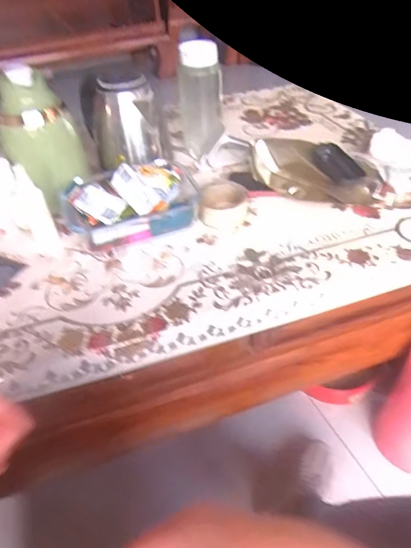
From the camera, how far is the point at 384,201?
0.701 metres

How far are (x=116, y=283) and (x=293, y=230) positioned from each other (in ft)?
0.988

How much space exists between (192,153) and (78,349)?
1.731 feet

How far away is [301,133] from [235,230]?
417mm

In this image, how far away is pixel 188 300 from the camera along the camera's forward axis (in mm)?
544

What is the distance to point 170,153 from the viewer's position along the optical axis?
31.00 inches

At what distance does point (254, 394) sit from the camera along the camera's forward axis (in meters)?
0.719

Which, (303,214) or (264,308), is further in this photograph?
(303,214)

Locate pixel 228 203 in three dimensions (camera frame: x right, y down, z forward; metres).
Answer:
(0.042, -0.126, 0.690)

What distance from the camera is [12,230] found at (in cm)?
66.9

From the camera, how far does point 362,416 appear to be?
3.138ft

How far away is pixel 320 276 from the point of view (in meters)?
0.566

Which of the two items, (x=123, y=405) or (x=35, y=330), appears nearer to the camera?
(x=35, y=330)

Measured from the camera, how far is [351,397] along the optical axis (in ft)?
3.155

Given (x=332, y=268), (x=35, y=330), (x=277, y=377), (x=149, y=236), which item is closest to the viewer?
(x=35, y=330)

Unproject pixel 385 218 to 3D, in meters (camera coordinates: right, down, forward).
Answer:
(0.307, -0.094, 0.661)

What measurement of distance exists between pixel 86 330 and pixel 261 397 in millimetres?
375

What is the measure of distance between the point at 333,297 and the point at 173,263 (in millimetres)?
245

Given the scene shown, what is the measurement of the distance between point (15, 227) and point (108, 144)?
0.769 feet

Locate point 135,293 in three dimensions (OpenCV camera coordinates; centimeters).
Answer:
(-10.1, 2.8, 55.8)

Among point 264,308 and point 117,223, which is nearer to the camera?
point 264,308

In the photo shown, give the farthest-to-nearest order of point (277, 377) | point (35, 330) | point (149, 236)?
point (277, 377) → point (149, 236) → point (35, 330)

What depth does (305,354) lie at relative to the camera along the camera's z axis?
0.705 m
